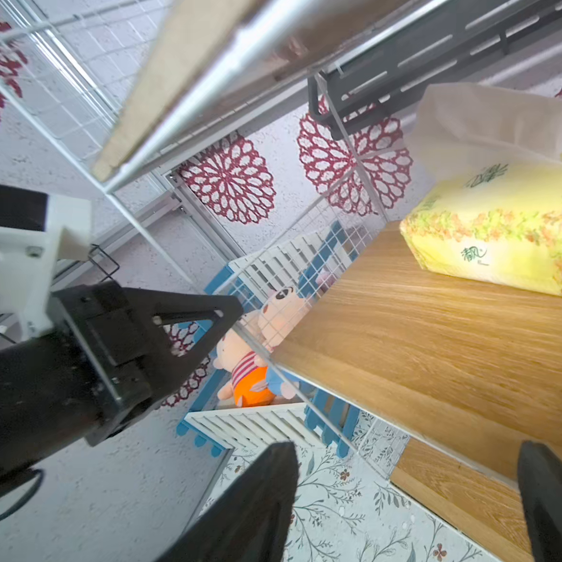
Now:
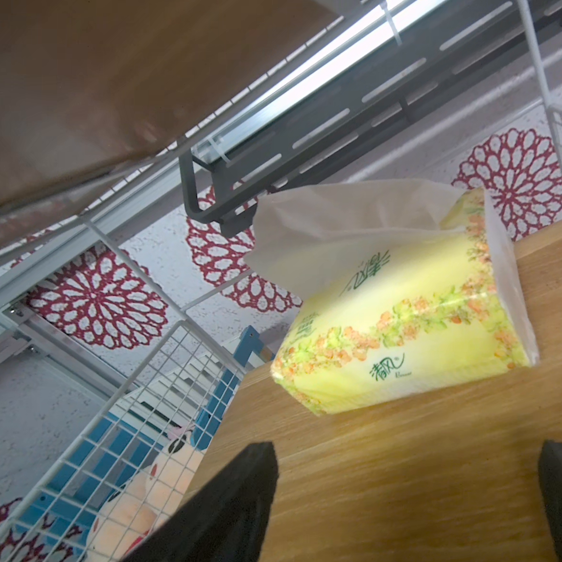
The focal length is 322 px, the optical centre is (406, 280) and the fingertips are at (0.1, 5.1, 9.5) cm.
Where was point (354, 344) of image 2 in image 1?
[455, 228]
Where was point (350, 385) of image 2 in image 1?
[446, 256]
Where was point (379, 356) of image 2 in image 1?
[469, 243]
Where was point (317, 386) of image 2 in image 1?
[425, 248]
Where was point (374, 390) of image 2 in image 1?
[461, 266]
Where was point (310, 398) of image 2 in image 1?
[419, 254]
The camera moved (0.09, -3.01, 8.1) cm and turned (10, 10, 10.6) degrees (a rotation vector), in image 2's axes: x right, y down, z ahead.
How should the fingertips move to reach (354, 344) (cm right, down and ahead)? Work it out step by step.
Same point in image 1: (455, 228)
Lens distortion: small, but non-square pixels can throw off triangulation
Depth by eye ~ 15.7 cm
Right of the camera ~ -2.5 cm
Down from the camera ~ 2.9 cm
From the fingertips = (right, down, depth) - fingertips = (-2.5, 2.9, 15.7) - (0.1, 5.1, 9.5) = (-2.6, -2.2, 6.2) cm
Between the fingers? no
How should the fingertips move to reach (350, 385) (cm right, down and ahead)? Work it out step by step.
Same point in image 1: (446, 256)
Lens distortion: small, but non-square pixels can throw off triangulation
Depth by eye ~ 17.3 cm
Right of the camera ~ -3.0 cm
Down from the camera ~ 5.3 cm
From the fingertips = (right, down, depth) - fingertips = (-3.0, 5.3, 17.3) - (0.1, 5.1, 9.5) = (-3.1, 0.2, 7.8) cm
Between the fingers? no
